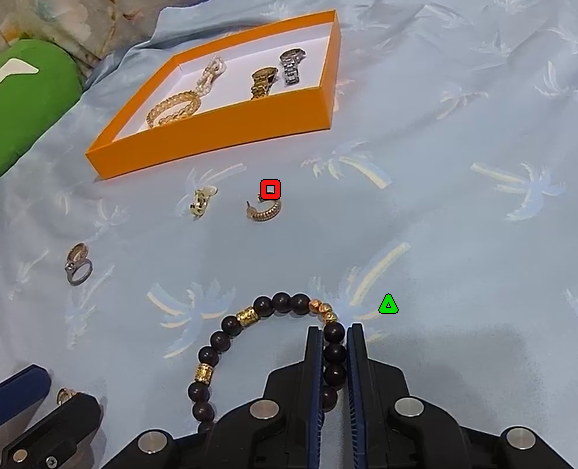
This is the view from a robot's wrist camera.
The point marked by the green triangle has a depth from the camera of 13.3 centimeters.
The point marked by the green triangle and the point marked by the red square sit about 9.8 centimeters from each other.
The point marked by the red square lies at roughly 20.2 centimeters from the camera.
